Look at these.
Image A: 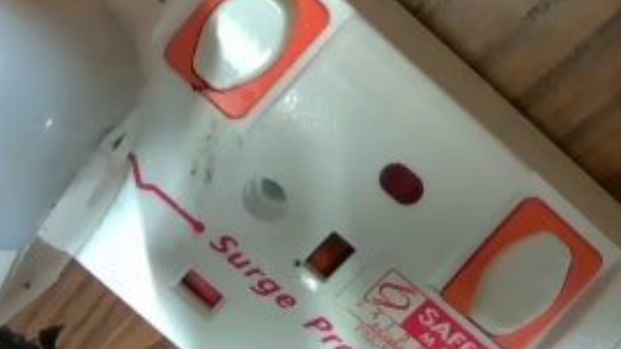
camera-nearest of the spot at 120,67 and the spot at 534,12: spot at 120,67
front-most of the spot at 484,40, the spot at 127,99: spot at 127,99
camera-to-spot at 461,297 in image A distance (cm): 11.3
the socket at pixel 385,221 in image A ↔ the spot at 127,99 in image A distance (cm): 4.1
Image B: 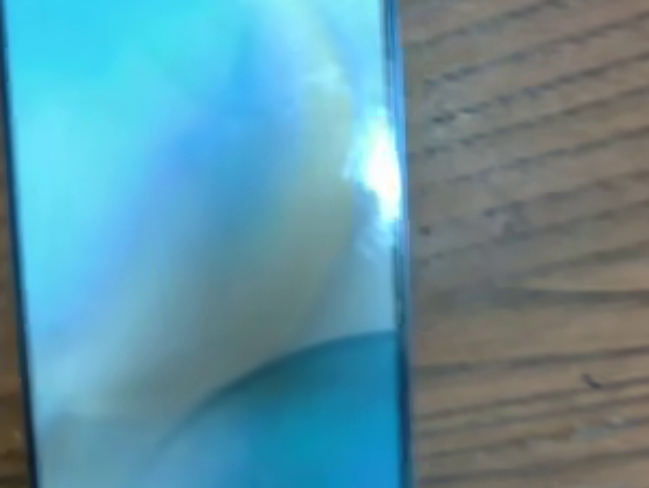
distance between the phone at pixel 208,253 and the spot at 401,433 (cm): 5.0
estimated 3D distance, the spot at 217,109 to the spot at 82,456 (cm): 7.0
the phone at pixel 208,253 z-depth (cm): 12.9
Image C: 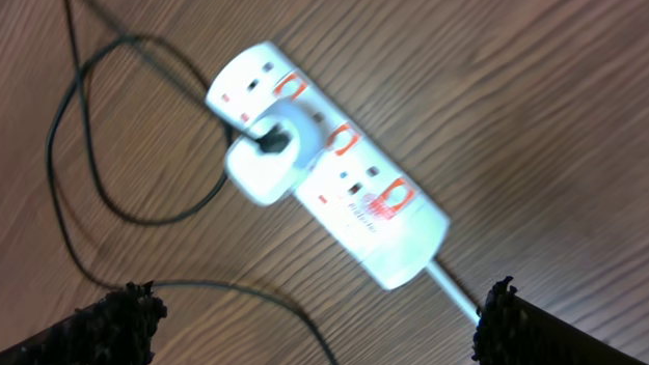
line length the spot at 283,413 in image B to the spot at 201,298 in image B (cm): 2.6
